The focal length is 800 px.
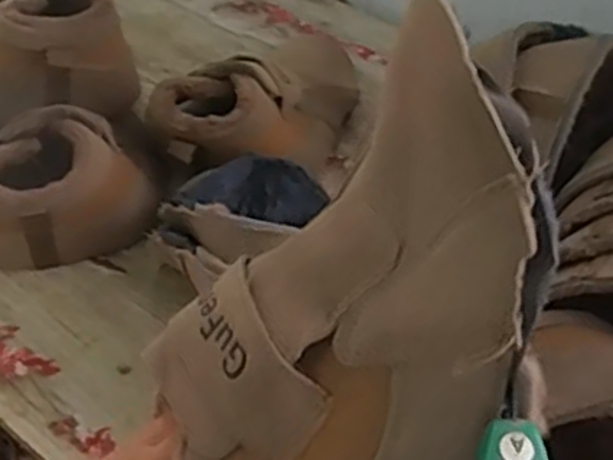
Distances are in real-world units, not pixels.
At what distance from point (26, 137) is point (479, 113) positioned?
0.440 metres

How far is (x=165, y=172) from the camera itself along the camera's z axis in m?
0.708

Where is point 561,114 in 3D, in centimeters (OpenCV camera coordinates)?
(20.7, -9.6, 66.0)

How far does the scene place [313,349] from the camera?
29.8cm

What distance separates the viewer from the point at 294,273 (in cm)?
32.0

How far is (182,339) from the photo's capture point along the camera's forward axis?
1.071 feet

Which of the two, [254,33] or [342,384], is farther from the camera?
[254,33]

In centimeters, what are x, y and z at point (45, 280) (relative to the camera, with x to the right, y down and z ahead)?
(-21.5, 4.0, 65.5)

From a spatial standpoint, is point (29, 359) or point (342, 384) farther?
point (29, 359)

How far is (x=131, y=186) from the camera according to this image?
63.3cm

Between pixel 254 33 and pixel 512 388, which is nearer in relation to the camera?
pixel 512 388

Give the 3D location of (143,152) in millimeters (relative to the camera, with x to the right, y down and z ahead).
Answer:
(-146, -70, 704)

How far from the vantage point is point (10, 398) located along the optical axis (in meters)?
0.585

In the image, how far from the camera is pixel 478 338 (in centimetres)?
26.7

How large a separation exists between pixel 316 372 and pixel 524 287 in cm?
8.2

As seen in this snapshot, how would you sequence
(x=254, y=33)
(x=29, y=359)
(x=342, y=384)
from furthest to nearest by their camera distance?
(x=254, y=33), (x=29, y=359), (x=342, y=384)

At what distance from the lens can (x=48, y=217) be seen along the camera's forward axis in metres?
0.575

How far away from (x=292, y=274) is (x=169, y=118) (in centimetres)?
35.2

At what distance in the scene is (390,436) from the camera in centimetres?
28.2

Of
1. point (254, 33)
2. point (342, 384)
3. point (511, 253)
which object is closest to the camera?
point (511, 253)

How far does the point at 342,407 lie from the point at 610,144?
0.460 metres

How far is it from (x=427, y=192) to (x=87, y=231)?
15.89 inches

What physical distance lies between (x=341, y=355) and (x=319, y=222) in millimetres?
69
